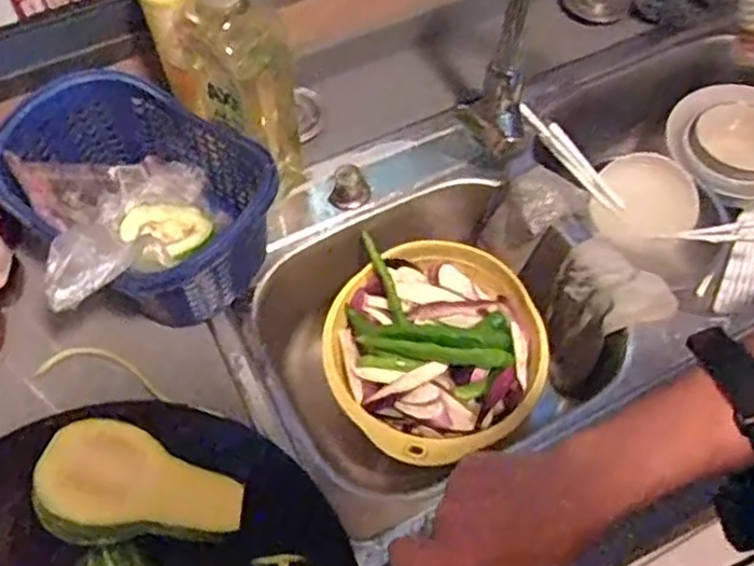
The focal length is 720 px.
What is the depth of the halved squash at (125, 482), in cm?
51.6
